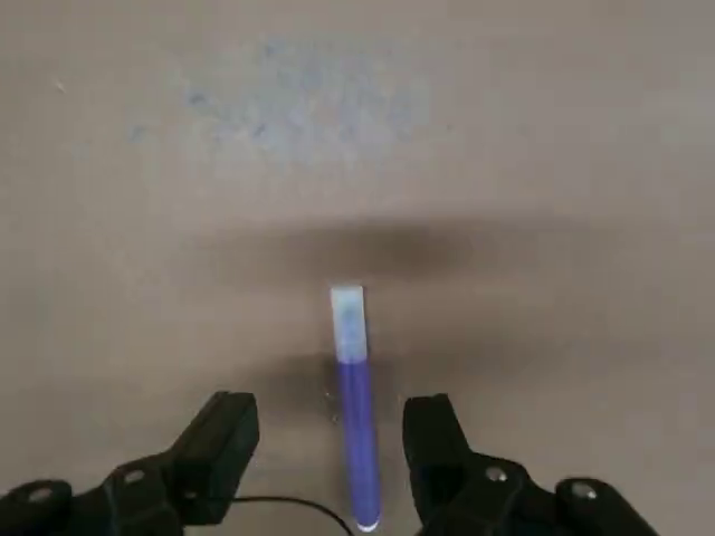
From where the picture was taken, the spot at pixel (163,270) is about 215 millimetres away.
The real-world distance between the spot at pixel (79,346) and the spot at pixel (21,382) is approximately 39 millimetres.
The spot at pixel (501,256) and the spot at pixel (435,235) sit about 35 millimetres from each other.
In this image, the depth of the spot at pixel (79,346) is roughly 222 millimetres.
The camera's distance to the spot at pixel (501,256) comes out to 213 millimetres.
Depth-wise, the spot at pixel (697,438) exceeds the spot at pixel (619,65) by 34 millimetres.
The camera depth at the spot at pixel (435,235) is 211 millimetres.
